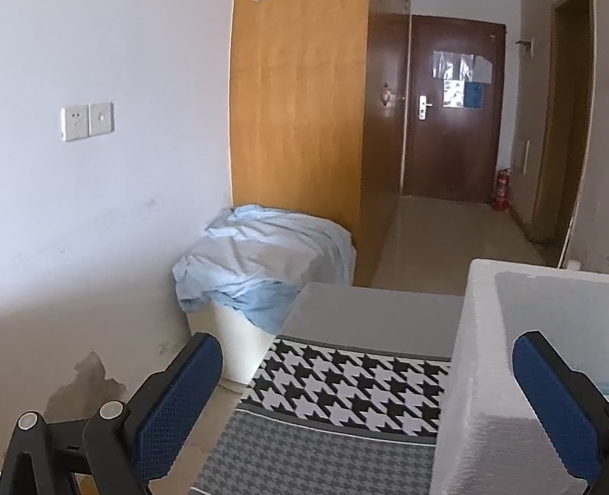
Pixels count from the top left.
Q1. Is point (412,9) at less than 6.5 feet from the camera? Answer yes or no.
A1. No

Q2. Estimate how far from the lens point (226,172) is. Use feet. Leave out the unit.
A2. 4.9

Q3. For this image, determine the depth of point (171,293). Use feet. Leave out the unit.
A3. 4.1

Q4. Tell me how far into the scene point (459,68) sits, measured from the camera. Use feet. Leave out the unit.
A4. 10.1

